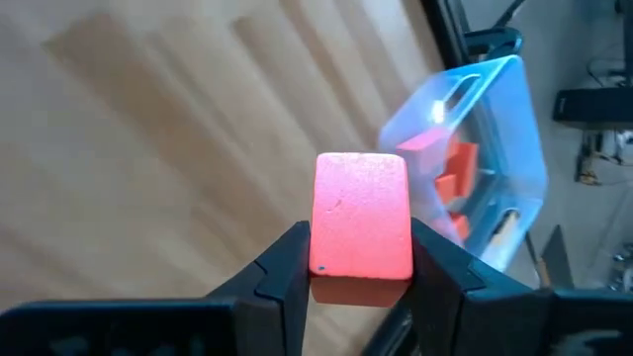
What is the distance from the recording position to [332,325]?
1.066 feet

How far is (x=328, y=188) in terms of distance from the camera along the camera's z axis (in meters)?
0.097

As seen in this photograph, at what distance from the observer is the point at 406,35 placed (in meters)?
0.317

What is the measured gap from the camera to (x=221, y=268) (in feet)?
0.798

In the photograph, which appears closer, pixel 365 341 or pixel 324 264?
pixel 324 264

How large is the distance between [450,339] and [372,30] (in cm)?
28.1

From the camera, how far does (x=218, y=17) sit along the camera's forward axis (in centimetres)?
21.2

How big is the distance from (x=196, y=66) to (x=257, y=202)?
106mm

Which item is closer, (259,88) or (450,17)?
(259,88)

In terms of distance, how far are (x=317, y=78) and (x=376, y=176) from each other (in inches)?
7.37

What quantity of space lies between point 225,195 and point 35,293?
0.391 ft

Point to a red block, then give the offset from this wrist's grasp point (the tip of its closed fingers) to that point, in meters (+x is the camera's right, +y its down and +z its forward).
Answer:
(361, 229), offset (0.000, -0.004, -0.019)

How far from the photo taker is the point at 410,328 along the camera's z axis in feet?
1.187

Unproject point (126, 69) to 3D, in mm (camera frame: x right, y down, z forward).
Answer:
(-116, -64, 187)

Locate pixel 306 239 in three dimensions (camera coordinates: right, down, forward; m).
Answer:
(-0.005, 0.017, 0.090)

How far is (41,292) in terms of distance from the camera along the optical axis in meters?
0.181

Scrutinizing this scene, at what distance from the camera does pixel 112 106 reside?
0.186m

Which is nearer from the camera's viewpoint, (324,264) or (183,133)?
(324,264)
